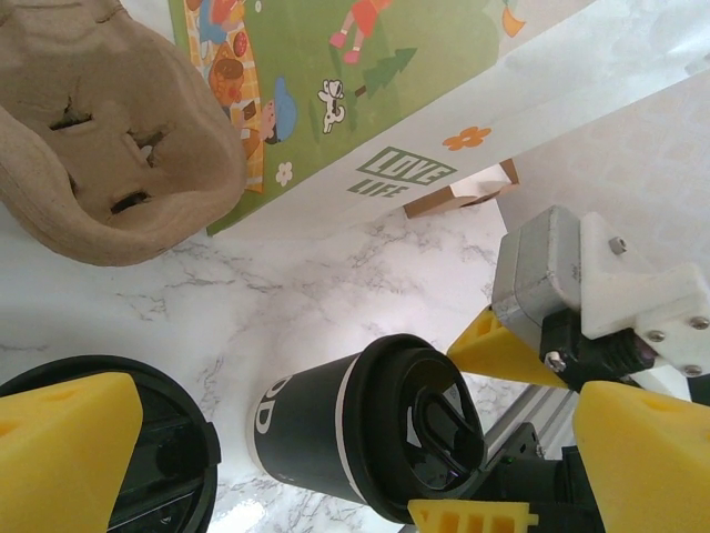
Depth-wise, the point at (421,281) exceeds the point at (246,453) by 19cm.
The image puts the point at (270,234) at a depth of 31cm.
For the point at (328,414) versus the point at (631,179), closer to the camera is the point at (328,414).
For the point at (474,210) versus the point at (687,492), the deeper object is the point at (474,210).
A string stretched from the point at (270,234) to the point at (328,414) would measure 15cm.
The segment joining the point at (631,179) and the point at (246,453) has a length of 62cm.
